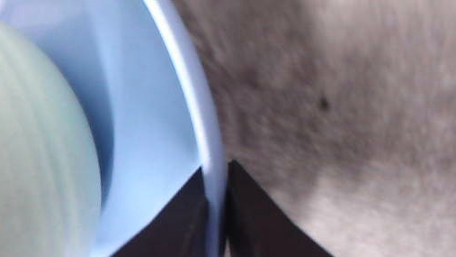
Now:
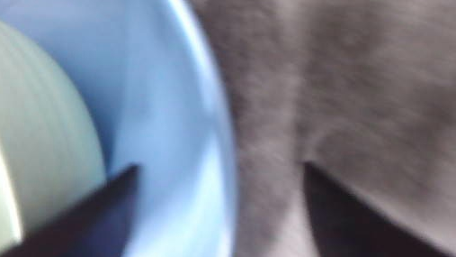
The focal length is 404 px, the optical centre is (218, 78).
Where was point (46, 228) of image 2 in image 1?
on the gripper
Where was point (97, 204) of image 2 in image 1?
on the gripper
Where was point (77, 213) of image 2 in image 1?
on the gripper
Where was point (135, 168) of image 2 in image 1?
on the gripper
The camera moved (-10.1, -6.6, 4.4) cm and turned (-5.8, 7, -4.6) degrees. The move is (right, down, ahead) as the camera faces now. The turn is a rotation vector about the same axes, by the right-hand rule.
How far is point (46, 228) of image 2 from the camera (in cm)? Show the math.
Match in image 1: it moves with the camera, so can't triangulate
Estimated depth ~ 8.4 cm
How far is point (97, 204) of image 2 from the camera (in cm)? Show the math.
Match in image 1: it moves with the camera, so can't triangulate
Estimated depth ~ 9.4 cm
